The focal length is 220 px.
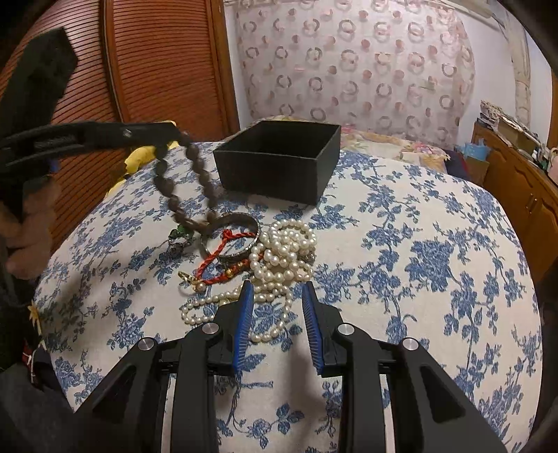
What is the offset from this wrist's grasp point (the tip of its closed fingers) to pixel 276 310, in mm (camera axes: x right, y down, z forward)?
(-2, 19, 22)

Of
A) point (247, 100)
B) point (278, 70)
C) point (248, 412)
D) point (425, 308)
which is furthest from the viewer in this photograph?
point (247, 100)

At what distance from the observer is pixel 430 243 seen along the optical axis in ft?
0.577

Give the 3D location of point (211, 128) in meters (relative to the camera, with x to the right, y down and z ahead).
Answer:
(-0.416, -0.670, 1.197)

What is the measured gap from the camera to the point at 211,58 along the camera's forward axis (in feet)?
3.117

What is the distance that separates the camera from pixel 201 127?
111.3cm

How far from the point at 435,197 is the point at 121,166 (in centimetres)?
78.1

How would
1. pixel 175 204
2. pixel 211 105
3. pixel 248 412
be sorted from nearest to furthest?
1. pixel 248 412
2. pixel 175 204
3. pixel 211 105

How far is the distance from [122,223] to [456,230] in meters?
0.433

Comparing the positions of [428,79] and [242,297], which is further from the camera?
[428,79]

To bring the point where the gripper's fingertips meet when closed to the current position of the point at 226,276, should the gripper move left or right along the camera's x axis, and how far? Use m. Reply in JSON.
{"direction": "left", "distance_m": 0.044}

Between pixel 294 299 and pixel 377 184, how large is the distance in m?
0.191

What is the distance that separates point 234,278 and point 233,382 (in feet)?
0.278

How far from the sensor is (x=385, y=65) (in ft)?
4.156

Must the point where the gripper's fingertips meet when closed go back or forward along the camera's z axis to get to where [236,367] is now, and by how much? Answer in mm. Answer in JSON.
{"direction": "back", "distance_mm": 65}

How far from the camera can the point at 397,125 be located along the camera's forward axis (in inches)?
63.30

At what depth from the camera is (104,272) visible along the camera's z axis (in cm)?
19.0

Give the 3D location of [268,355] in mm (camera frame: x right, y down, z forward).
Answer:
(-6, 80, 126)

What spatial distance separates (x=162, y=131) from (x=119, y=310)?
16.5cm

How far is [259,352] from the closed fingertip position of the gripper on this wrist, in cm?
4.4

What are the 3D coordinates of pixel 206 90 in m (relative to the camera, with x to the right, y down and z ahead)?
(-0.428, -0.876, 1.035)

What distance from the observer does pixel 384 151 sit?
100.7 cm

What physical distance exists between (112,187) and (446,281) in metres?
0.791

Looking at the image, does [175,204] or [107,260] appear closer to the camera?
[175,204]

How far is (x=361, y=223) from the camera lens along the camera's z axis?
0.673 ft

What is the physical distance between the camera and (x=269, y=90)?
186.4 cm

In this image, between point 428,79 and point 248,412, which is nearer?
point 248,412
